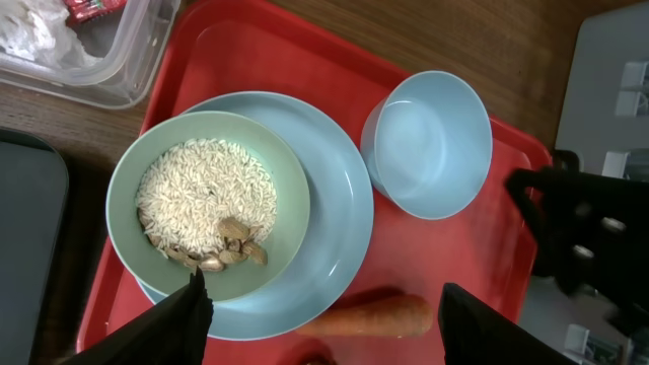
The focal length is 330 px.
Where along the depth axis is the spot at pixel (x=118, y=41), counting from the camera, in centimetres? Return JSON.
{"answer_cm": 20.4}
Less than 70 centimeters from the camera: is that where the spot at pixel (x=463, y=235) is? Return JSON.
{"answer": true}
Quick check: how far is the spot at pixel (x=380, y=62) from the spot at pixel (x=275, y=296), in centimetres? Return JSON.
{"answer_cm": 21.4}
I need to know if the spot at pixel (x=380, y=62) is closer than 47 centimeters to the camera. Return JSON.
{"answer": true}
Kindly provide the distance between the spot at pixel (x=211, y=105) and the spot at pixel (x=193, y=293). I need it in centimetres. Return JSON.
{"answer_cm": 16.5}
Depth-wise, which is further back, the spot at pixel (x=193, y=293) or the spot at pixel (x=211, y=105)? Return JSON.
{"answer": "spot at pixel (x=211, y=105)"}
